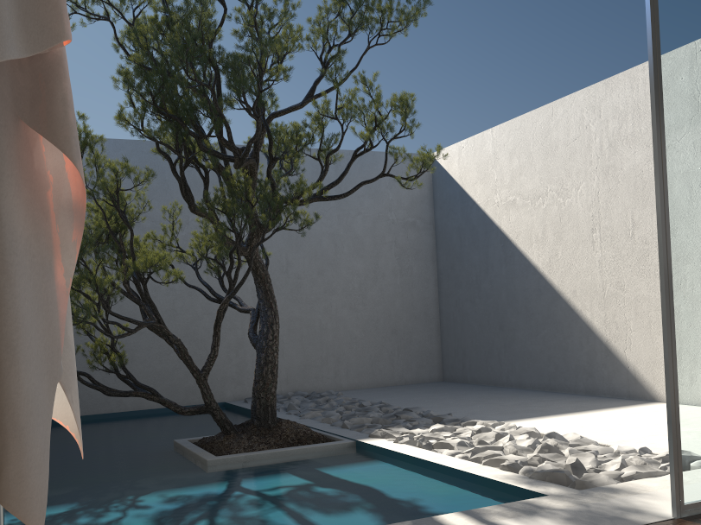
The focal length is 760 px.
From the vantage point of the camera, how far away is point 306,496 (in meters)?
3.65

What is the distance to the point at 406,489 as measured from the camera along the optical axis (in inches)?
146

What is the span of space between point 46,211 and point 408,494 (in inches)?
108

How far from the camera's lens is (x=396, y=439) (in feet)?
15.8

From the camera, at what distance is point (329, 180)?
8.78 meters

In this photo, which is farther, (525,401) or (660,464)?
(525,401)

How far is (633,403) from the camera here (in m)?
6.13

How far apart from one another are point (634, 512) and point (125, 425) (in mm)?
5111

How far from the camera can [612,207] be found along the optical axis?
6628mm

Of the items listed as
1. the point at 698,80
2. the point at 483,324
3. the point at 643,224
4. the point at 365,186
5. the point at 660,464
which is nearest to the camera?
the point at 698,80

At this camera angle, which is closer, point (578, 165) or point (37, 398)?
point (37, 398)

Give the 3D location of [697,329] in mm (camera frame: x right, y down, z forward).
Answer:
(1325, 256, 2900)

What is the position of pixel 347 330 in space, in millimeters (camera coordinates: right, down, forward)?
(-29, 776, 8699)

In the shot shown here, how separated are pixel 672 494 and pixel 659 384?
142 inches

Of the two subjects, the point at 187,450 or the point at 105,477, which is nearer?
the point at 105,477

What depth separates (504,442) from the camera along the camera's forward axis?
4457 millimetres

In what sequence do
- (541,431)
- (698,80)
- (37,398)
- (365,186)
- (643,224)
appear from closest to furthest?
(37,398)
(698,80)
(541,431)
(643,224)
(365,186)

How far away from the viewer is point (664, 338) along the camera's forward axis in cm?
283

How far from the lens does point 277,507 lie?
3.47 meters

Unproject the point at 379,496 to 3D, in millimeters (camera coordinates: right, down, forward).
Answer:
(136, 1118, 3573)

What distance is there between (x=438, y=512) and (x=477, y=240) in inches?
217

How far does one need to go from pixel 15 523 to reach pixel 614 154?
538 centimetres

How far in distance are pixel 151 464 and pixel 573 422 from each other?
2.87m
